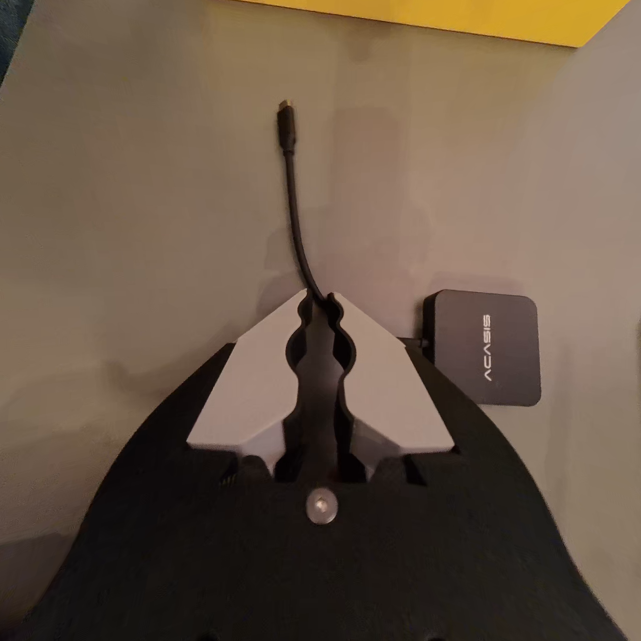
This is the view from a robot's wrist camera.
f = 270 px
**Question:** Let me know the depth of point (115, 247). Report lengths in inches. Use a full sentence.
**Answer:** Along the camera's viewing axis, point (115, 247) is 6 inches out.

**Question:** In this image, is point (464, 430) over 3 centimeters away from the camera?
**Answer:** Yes

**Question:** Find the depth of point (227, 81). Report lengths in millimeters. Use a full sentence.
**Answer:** Relative to the camera, point (227, 81) sits at a depth of 169 millimeters.

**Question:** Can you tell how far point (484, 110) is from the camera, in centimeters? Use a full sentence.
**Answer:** Point (484, 110) has a depth from the camera of 18 centimeters.

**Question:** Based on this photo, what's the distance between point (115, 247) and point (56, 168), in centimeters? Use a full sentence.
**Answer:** The distance from point (115, 247) to point (56, 168) is 6 centimeters.

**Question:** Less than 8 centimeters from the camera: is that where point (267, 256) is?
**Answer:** No

